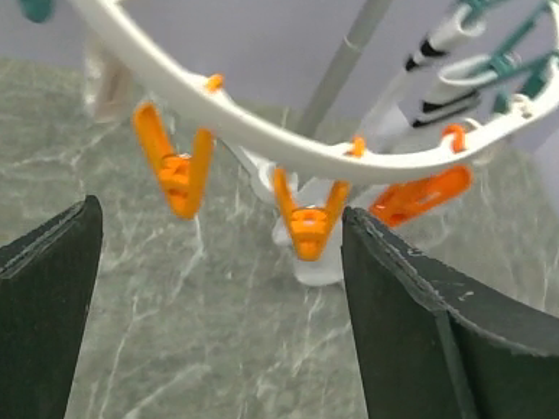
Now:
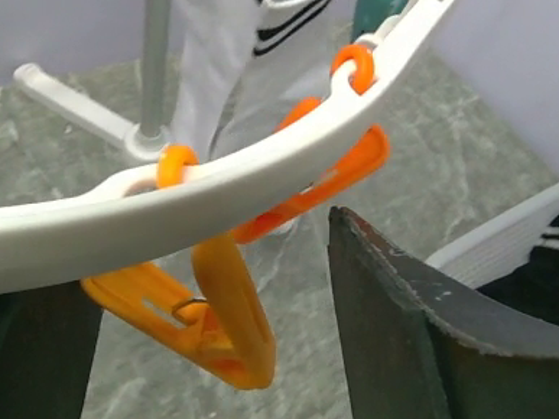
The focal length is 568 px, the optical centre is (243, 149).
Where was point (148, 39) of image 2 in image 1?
[320, 93]
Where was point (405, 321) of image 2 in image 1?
on the gripper
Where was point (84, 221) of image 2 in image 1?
moved
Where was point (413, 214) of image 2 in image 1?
hidden
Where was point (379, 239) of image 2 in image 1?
on the gripper
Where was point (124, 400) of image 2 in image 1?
[189, 377]
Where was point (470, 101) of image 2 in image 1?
out of view
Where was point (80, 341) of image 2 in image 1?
on the gripper
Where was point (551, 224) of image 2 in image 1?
out of view
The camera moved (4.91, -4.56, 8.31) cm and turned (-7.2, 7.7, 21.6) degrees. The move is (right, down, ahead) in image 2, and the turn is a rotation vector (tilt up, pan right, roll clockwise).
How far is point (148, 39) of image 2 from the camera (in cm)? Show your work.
Match in image 1: (320, 93)
Lens distortion: small
Corrected for the turn = (320, 93) rotated by (7.2, -7.7, -21.6) degrees = (206, 11)
Parallax in x = 206 - 148 = 58 px
Pixels from centre = 206 - 243 = -37 px
Depth = (focal length * move right - pixels from centre * move ahead) / parallax = (568 * 4.91 - (-37) * 8.31) / 58 = (2788.88 - (-307.47)) / 58 = 3096.35 / 58 = 53.4 cm
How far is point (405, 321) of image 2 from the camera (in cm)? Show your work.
Match in image 1: it moves with the camera, so can't triangulate
Depth ≈ 8.0 cm
